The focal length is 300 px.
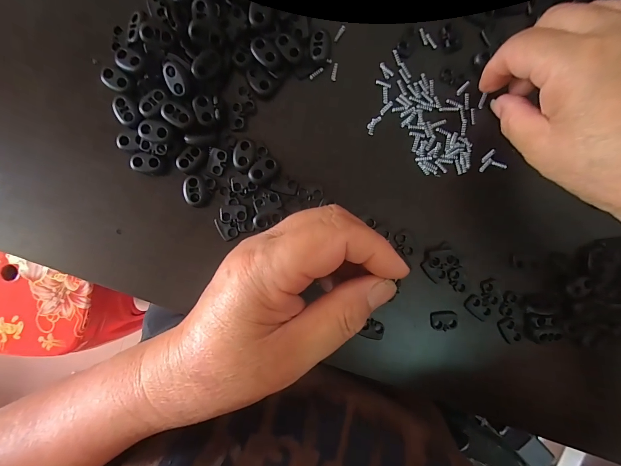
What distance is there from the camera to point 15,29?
0.198 m

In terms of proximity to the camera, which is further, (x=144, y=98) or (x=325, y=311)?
(x=144, y=98)

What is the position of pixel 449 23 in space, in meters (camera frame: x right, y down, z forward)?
(0.096, -0.144, 0.210)

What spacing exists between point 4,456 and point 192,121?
0.210 m

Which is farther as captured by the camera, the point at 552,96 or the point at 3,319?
the point at 3,319

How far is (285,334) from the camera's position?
13.0 centimetres

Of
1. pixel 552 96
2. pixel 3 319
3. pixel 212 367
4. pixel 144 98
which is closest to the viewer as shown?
pixel 212 367

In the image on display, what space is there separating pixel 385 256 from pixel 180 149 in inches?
6.03

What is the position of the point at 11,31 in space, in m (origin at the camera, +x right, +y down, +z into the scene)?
(-0.194, -0.131, 0.198)

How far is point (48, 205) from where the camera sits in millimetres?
208

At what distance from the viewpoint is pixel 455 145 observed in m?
0.215

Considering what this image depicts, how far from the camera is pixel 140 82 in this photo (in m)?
0.198

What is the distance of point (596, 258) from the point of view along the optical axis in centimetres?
21.5

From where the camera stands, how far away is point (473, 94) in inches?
8.40

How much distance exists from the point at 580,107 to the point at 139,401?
24.4 centimetres

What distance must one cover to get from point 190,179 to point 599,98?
220 mm

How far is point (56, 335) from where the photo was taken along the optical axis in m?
0.486

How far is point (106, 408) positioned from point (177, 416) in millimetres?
37

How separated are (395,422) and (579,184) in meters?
0.199

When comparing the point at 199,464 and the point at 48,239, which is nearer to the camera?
the point at 199,464

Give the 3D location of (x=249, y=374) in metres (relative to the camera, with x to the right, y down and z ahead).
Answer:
(-0.025, 0.059, 0.126)

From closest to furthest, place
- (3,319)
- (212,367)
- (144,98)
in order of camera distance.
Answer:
1. (212,367)
2. (144,98)
3. (3,319)

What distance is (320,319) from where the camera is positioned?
134 millimetres
